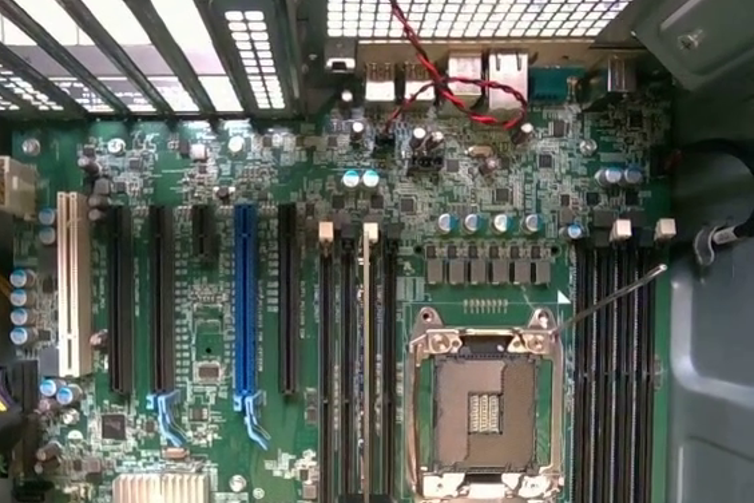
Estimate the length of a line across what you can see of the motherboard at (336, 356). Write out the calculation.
True size ~ 30.7 cm
Edge pixels: (39, 367), (666, 345)
Size in pixels = sqrt((666 - 39)**2 + (367 - 345)**2) = 627 px
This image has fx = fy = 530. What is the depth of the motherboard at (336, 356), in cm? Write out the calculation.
Depth = focal length * true size / size in pixels = 530 * 30.7 / 627 = 26.0 cm
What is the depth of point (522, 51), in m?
0.22
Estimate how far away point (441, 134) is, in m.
0.24
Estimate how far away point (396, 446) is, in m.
0.26
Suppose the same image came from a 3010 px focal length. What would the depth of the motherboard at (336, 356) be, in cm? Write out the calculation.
Depth = focal length * true size / size in pixels = 3010 * 30.7 / 627 = 147.4 cm
